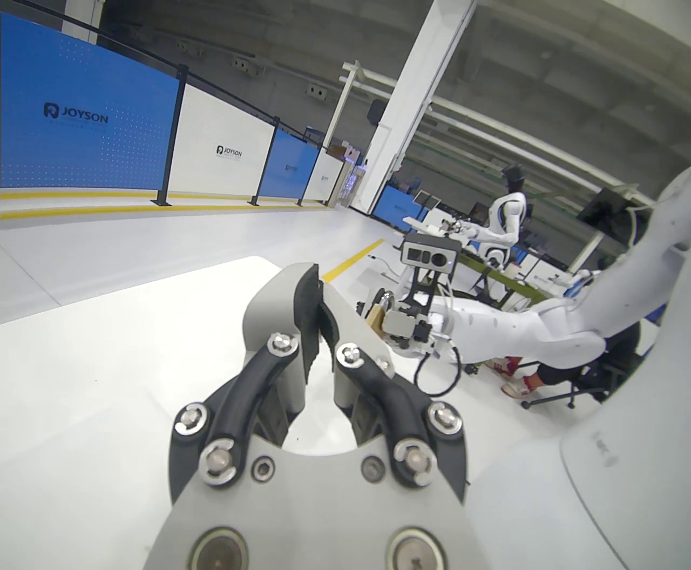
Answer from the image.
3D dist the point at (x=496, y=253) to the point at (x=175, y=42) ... 1145 cm.
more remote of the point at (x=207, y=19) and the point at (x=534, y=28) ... The point at (x=207, y=19).
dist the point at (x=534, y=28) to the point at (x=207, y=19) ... 889 cm.
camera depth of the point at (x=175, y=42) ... 773 cm.
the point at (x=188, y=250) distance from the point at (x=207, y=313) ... 159 cm.
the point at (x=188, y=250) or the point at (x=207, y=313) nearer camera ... The point at (x=207, y=313).
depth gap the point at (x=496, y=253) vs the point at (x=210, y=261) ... 29 cm.
